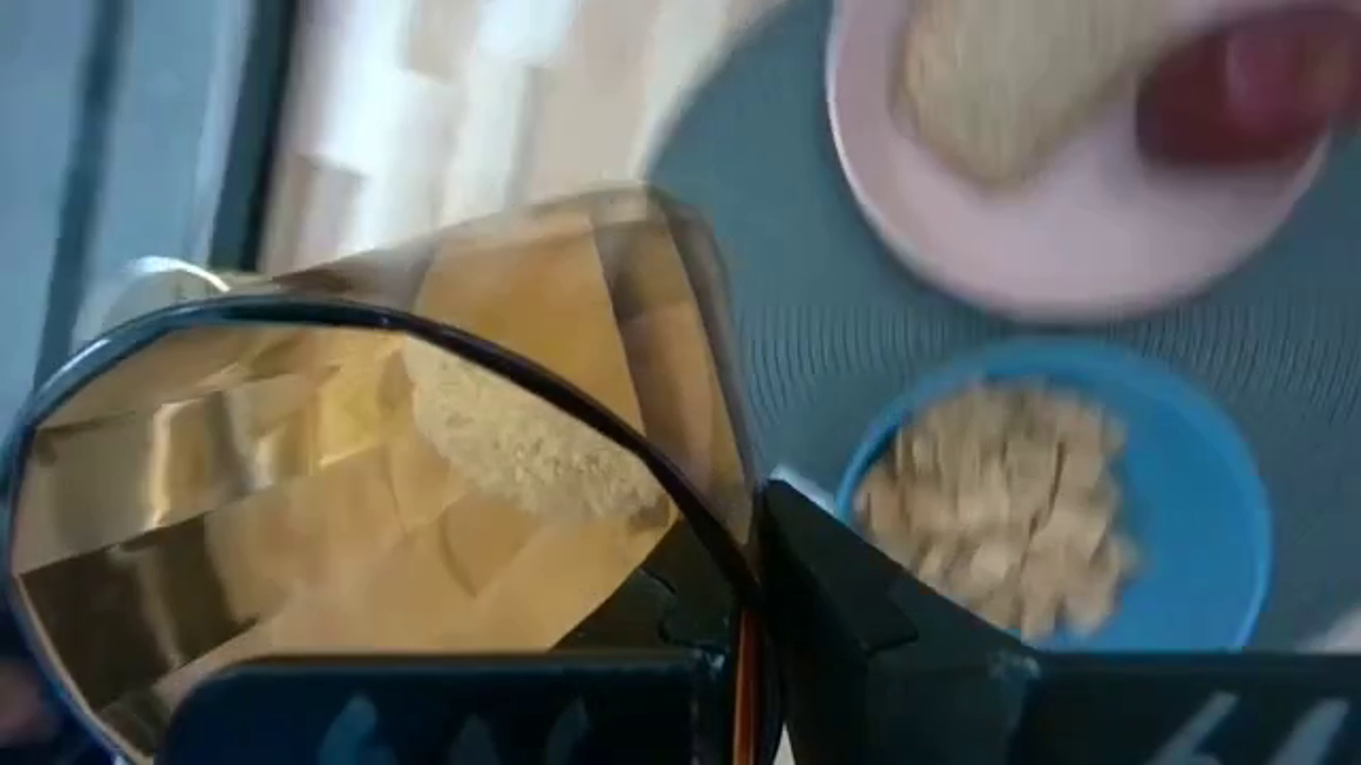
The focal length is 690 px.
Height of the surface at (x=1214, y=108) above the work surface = 88 millimeters
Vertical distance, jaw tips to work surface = 238 millimeters
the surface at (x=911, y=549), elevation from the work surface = 54 millimeters
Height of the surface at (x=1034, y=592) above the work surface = 62 millimeters
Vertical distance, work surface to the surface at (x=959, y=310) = 18 millimeters
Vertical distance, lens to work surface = 345 millimeters
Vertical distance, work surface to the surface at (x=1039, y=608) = 57 millimeters
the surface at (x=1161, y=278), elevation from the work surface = 44 millimeters
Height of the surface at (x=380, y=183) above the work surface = 0 millimeters
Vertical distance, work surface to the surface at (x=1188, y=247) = 38 millimeters
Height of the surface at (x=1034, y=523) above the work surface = 60 millimeters
